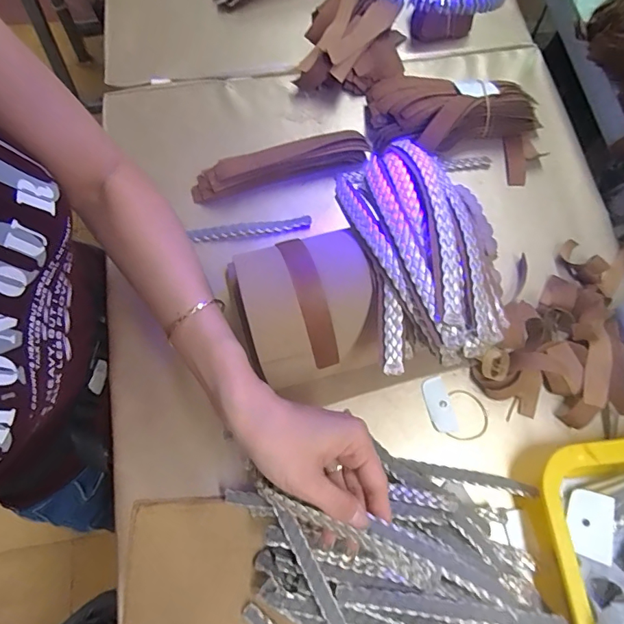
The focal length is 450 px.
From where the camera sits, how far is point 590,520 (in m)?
0.378

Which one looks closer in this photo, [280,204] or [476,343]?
[476,343]

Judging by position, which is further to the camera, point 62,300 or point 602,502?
point 602,502

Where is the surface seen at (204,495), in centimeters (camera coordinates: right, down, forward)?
(-9.2, 15.7, 38.3)

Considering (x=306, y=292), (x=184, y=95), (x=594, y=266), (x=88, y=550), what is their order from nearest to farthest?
(x=306, y=292)
(x=594, y=266)
(x=184, y=95)
(x=88, y=550)

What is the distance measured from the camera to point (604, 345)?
40.9cm

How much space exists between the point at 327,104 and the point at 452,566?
1.547 feet

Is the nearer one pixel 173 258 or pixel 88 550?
pixel 173 258

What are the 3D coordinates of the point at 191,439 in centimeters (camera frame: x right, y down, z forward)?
(-10.8, 11.5, 40.3)

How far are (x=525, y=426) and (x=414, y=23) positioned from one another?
48.7cm

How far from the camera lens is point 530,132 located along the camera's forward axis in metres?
0.494

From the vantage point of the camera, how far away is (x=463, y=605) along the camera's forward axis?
0.326 meters

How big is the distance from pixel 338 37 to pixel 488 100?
0.593ft

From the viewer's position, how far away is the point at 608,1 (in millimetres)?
490

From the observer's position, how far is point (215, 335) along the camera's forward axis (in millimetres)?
318

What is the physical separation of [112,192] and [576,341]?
16.40 inches

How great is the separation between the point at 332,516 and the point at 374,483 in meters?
0.037

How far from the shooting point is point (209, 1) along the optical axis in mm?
562

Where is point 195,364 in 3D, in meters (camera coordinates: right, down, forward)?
(-0.084, 0.038, 0.322)

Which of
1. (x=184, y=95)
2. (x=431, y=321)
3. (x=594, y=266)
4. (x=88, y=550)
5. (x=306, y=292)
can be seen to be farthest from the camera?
(x=88, y=550)

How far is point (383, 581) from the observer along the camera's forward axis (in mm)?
332

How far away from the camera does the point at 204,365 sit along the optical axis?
1.033 feet

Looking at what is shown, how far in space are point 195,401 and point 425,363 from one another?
0.713 feet
